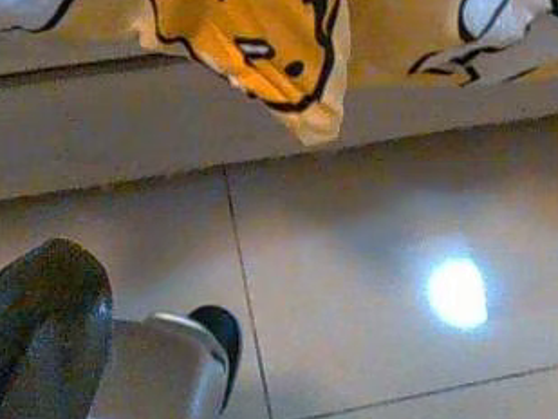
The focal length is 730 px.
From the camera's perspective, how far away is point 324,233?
69.9 centimetres

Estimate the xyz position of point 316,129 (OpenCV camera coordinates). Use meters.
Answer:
(0.018, -0.038, 0.355)

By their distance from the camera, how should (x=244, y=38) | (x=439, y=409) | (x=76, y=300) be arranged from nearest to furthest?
(x=76, y=300), (x=244, y=38), (x=439, y=409)

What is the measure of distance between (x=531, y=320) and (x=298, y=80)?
447 millimetres

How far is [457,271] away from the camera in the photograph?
695 millimetres

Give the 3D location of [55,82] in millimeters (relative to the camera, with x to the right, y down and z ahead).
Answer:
(-144, -81, 475)

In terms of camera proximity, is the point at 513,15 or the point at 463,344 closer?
the point at 513,15

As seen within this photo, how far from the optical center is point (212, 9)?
342 millimetres

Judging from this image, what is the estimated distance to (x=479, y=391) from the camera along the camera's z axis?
671 millimetres

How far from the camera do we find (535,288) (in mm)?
694

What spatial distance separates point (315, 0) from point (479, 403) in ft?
1.58

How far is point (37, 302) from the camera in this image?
0.258ft

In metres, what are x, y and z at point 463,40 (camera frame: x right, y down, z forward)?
(0.096, -0.088, 0.384)

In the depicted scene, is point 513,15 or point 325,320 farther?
point 325,320

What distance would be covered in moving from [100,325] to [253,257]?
597 millimetres

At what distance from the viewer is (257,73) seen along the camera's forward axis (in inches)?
13.79

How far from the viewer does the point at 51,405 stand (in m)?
0.08

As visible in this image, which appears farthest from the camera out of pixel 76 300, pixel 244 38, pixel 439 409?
pixel 439 409

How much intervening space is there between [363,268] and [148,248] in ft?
0.66

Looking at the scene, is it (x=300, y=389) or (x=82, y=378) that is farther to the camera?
(x=300, y=389)

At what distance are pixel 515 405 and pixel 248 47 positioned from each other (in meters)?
0.47

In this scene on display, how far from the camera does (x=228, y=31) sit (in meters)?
0.34

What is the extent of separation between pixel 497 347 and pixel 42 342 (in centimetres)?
65.8
